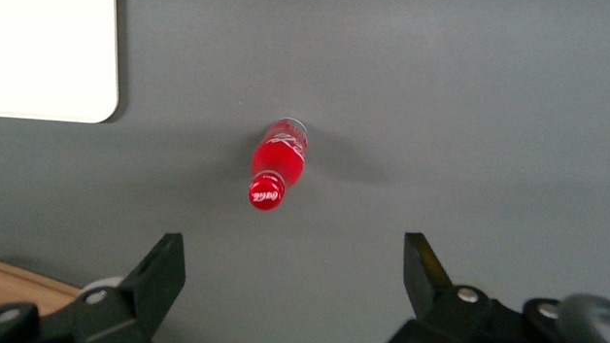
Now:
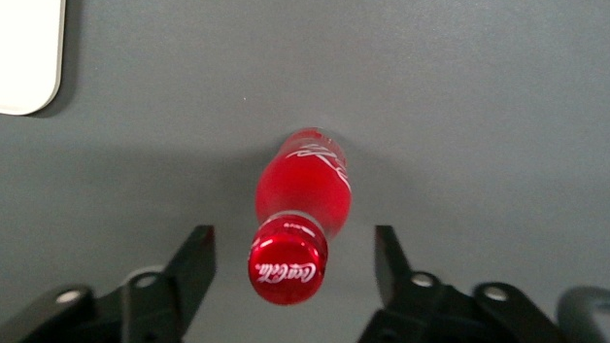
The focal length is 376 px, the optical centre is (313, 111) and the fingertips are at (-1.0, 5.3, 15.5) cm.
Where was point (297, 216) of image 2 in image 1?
[269, 173]
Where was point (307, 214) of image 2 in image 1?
[274, 172]
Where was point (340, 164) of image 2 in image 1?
[297, 144]
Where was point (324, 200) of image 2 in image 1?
[286, 166]
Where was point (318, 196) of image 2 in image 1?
[282, 163]
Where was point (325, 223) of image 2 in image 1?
[285, 177]
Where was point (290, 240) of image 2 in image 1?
[265, 184]
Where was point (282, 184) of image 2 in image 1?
[263, 158]
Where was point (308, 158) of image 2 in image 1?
[277, 143]
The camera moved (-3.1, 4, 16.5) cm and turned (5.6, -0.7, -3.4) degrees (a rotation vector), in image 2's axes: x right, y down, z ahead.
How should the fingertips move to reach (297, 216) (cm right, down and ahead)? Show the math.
Same point in image 1: (269, 173)
Lens distortion: small, but the shift is too small to rely on once the turn is undone
Estimated depth ≈ 14.6 cm
Right of the camera = (x - centre x) · depth / focal length = (297 - 313) · 14.6 / 376 = -0.6 cm
Down from the camera = (y - centre y) · depth / focal length = (216 - 111) · 14.6 / 376 = 4.1 cm
From the fingertips = (right, down, depth) - fingertips = (-0.6, 4.1, 14.6) - (-1.0, 5.3, 15.5) = (0.4, -1.2, -0.9) cm
If I closed now, would that point be between the fingertips? maybe
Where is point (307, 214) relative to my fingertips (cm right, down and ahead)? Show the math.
Same point in image 1: (274, 172)
Lens distortion: small
With the camera's turn undone = (274, 172) rotated by (-5.6, 0.7, 3.4) degrees = (273, 208)
Parallax in x = 273 - 307 = -34 px
Pixels from centre = 273 - 313 = -40 px
Depth = (focal length · move right - pixels from centre · move ahead) / parallax = (376 · (-3.1) - (-40) · 16.5) / (-34) = (-1165.6 - (-660)) / (-34) = -505.6 / (-34) = 14.9 cm
Right of the camera = (x - centre x) · depth / focal length = (307 - 313) · 14.9 / 376 = -0.2 cm
Down from the camera = (y - centre y) · depth / focal length = (214 - 111) · 14.9 / 376 = 4.1 cm
From the fingertips = (right, down, depth) - fingertips = (-0.2, 4.1, 14.9) - (-1.0, 5.3, 15.5) = (0.8, -1.2, -0.6) cm
If I closed now, would that point be between the fingertips? maybe
